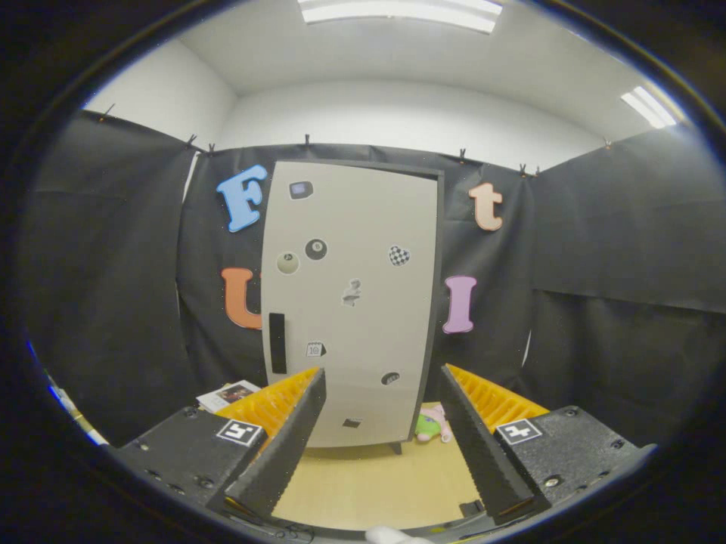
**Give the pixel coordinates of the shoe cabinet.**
425,301

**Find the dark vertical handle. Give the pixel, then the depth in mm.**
277,342, 483 millimetres

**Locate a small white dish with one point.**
There isn't a small white dish in this view.

